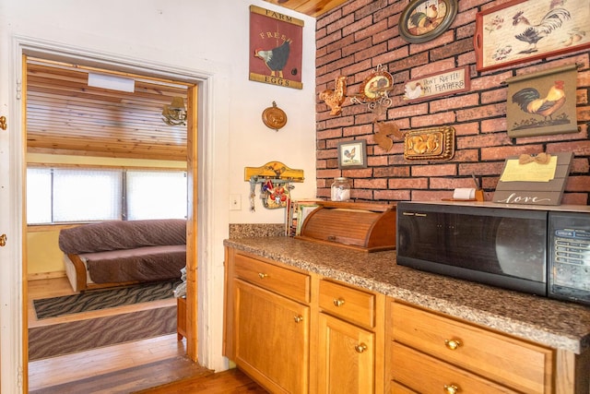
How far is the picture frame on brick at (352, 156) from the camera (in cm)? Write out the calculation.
Endpoints: (337, 154), (366, 154)
True span ≈ 17.3 cm
Apparent span = 366 - 337 = 29 px
Focal length ≈ 390 px
Distance from the camera = focal length · true span / apparent span = 390 · 17.3 / 29 = 232.7 cm
